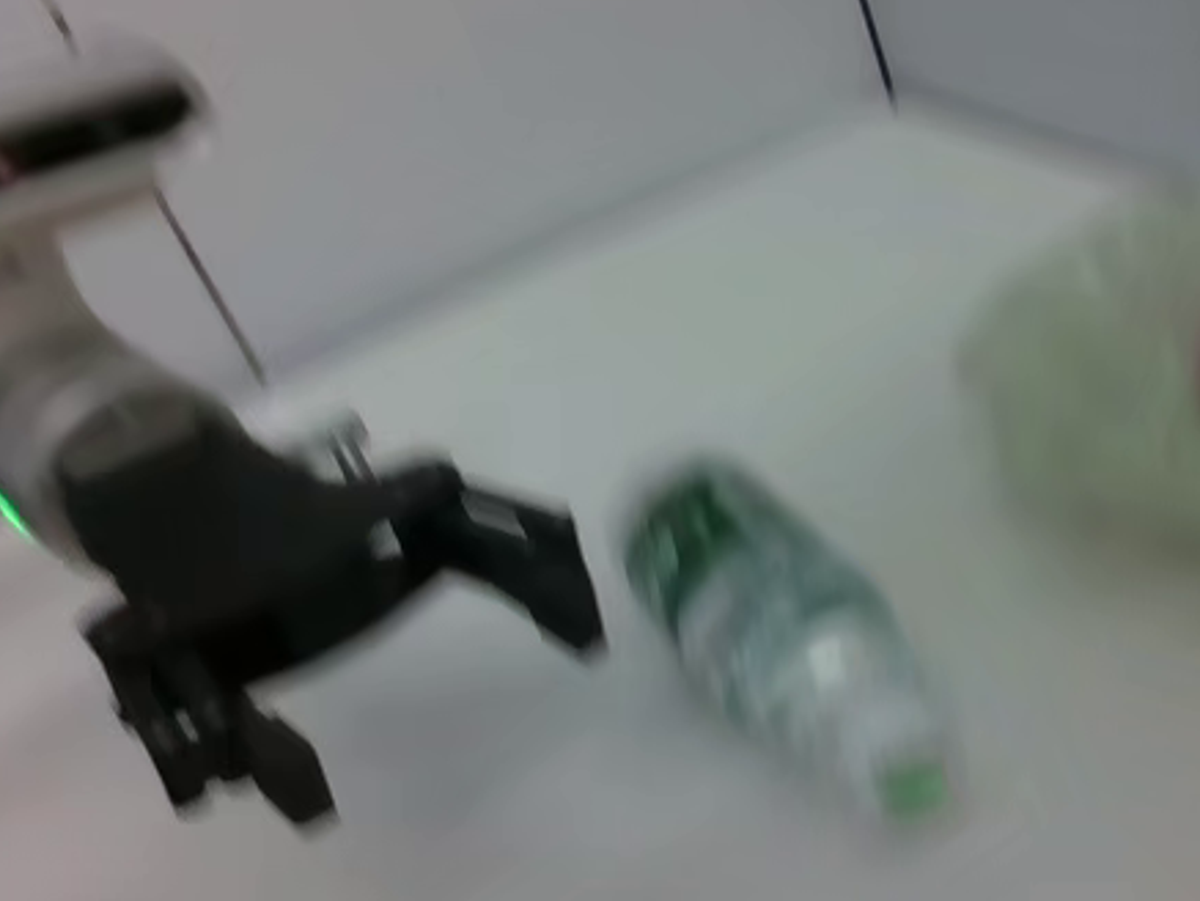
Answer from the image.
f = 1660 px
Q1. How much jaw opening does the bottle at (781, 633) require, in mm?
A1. 56 mm

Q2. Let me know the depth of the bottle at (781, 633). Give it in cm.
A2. 47.0 cm

